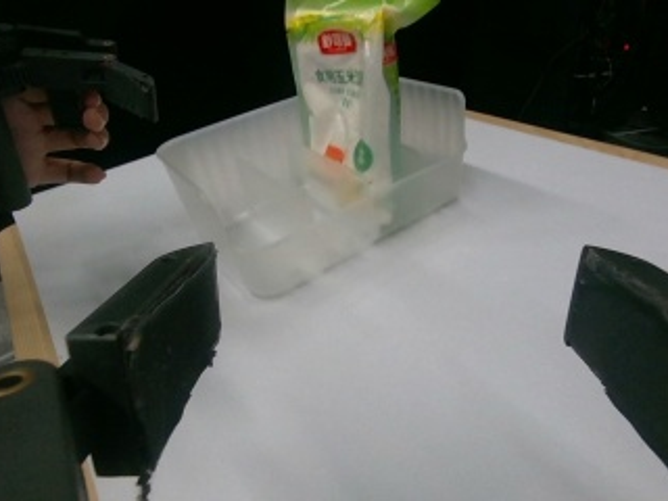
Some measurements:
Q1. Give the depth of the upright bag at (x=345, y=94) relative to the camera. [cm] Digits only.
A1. 36.5

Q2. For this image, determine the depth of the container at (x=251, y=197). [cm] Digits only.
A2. 42.9

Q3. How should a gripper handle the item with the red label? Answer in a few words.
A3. Grip gently and lift it upright.

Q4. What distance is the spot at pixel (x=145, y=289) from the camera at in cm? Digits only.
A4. 7.6

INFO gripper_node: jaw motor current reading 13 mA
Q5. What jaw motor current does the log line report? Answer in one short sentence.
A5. The jaw motor current is 13 mA.

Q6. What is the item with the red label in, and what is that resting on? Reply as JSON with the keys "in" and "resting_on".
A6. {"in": "clear plastic container", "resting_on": "white table"}

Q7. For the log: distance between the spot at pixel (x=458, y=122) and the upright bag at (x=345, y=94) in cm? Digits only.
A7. 10.2

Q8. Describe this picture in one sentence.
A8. A white and green bag with a red label stands in a clear plastic container on a white table, with dark gripper jaws in the foreground and a hand beside another dark device at the left.

